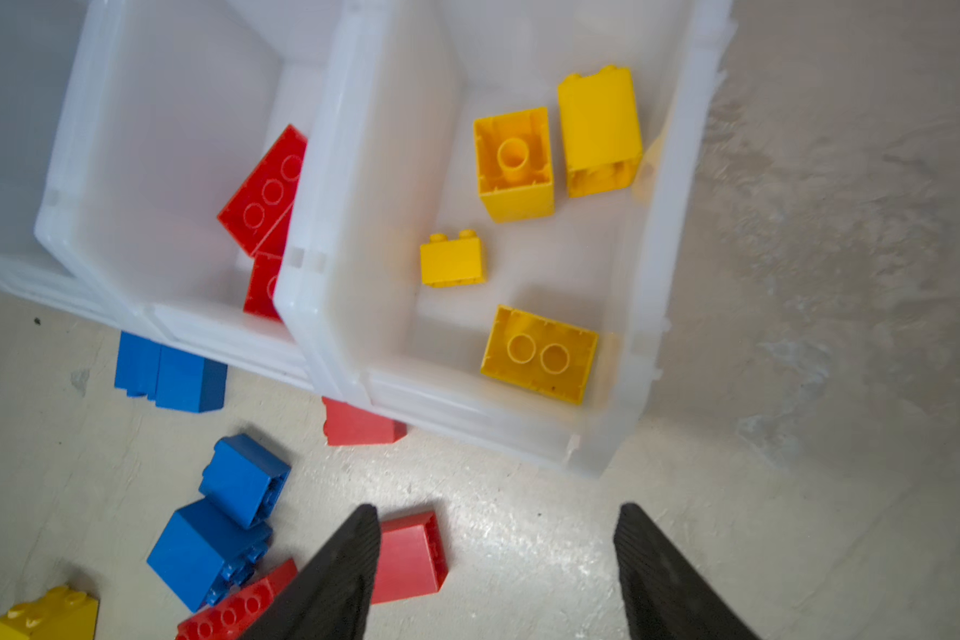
### If this image were rotated 180 degrees, on which side of the yellow brick at pixel 538,351 would the small blue brick at pixel 244,476 be, right or left?
Right.

### Looking at this photo's reflection in a mirror, which side of the picture is the small blue brick at pixel 244,476 on, right or left?
Right.

